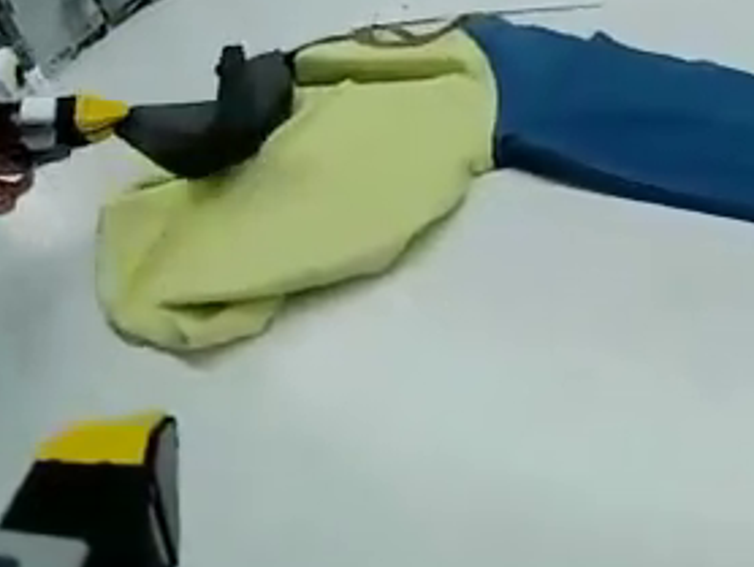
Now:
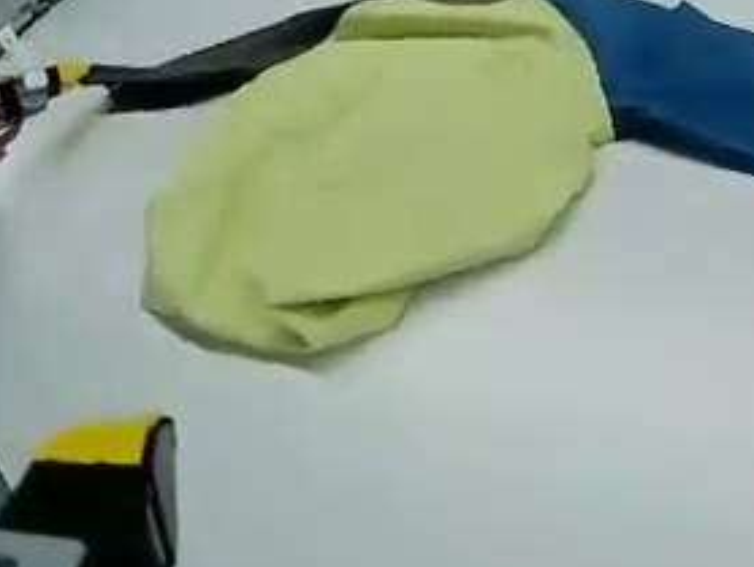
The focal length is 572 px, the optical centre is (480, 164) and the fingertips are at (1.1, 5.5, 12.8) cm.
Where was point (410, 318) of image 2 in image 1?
[279, 326]
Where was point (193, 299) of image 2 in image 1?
[125, 300]
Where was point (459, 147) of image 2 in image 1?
[356, 176]
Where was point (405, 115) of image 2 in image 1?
[323, 148]
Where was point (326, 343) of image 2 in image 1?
[205, 341]
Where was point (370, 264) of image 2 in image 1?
[251, 273]
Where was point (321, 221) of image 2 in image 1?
[228, 237]
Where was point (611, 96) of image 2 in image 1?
[500, 126]
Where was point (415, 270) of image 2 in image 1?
[284, 281]
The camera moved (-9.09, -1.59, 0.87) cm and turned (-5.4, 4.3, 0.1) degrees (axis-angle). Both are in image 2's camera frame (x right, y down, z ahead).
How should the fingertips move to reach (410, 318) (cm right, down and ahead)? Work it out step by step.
In image 1: (279, 326)
Lens distortion: too large to triangulate
Depth ~ 26.8 cm
Right of the camera ~ -3.4 cm
Down from the camera ~ 7.5 cm
Offset = (right, down, depth) - fingertips = (-3.4, 7.5, 26.8) - (1.1, 5.5, 12.8) = (-4.5, 2.0, 14.0) cm
Would the fingertips close on that exact spot? no
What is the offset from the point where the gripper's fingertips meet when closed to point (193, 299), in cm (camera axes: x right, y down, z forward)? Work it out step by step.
In image 1: (125, 300)
Lens distortion: too large to triangulate
Depth ~ 28.6 cm
Right of the camera ~ -16.1 cm
Down from the camera ~ 7.6 cm
Offset = (right, down, depth) - fingertips = (-16.1, 7.6, 28.6) - (1.1, 5.5, 12.8) = (-17.2, 2.1, 15.8) cm
Would the fingertips close on that exact spot? no
